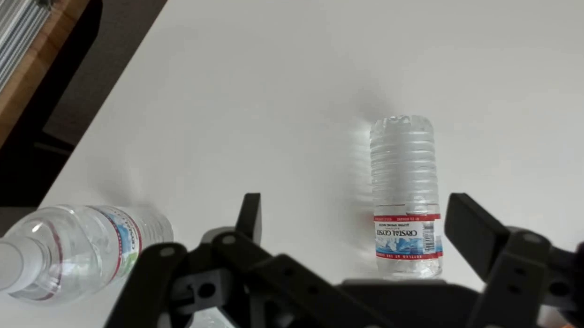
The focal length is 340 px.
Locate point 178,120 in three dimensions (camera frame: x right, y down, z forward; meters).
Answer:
(-0.127, -0.049, 0.385)

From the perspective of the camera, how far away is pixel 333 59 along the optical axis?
1.338 ft

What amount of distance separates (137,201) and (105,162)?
0.055m

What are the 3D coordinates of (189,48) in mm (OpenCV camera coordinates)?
(-118, -133, 397)

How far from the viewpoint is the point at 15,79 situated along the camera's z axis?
0.428 meters

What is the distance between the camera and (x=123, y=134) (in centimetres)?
37.8

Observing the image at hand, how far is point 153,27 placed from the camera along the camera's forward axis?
399mm

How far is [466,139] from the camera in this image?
1.329ft

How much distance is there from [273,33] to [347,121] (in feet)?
0.448

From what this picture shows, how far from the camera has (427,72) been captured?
0.414m

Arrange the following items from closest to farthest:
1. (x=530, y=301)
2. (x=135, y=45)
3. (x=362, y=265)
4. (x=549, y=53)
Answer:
(x=530, y=301), (x=362, y=265), (x=549, y=53), (x=135, y=45)

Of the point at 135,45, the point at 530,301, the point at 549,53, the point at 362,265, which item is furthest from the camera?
the point at 135,45

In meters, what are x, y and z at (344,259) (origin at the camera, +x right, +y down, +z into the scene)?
(0.057, 0.104, 0.373)

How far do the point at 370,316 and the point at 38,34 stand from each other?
537 mm

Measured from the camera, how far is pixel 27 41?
0.431 m

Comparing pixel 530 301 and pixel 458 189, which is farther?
pixel 458 189

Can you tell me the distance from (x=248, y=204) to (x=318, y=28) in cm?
32.7

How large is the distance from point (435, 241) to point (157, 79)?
1.113ft

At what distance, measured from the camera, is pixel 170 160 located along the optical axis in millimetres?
378

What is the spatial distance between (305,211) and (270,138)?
90 mm

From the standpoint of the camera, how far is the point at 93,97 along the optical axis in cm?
121.6

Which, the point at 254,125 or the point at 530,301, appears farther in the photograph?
the point at 254,125
